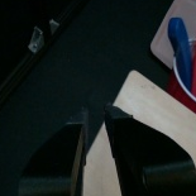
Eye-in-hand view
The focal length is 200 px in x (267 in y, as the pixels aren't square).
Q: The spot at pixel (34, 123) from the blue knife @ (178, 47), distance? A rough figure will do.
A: 277 mm
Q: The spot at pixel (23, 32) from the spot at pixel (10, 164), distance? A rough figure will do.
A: 197 mm
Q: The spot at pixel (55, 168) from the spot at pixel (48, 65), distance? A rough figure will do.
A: 378 mm
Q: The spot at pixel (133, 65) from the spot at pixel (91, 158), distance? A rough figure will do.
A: 240 mm
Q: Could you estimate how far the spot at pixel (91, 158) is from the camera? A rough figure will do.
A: 251 mm
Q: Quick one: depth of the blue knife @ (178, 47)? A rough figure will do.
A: 294 mm
